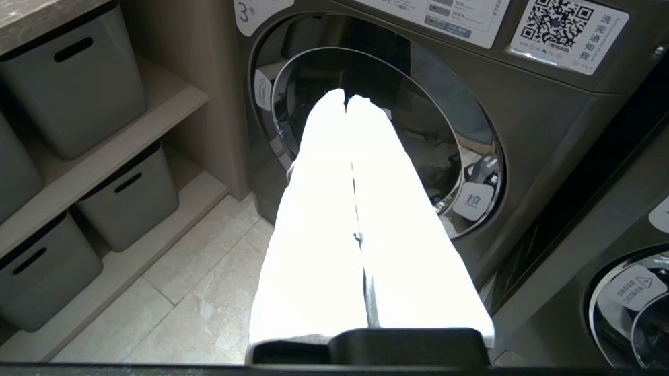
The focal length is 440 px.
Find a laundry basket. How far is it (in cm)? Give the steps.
Position in the image: (70, 75)
Edge pixels: (26, 113), (134, 58)
Size in the image = √((134 − 26)² + (113 − 58)²) = 121 px
True size ≈ 23.2 cm
Distance from the camera = focal length × true size / size in the image = 440 × 23.2 / 121 = 84.4 cm
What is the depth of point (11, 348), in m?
1.090
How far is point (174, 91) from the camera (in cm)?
113.5
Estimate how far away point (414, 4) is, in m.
0.581
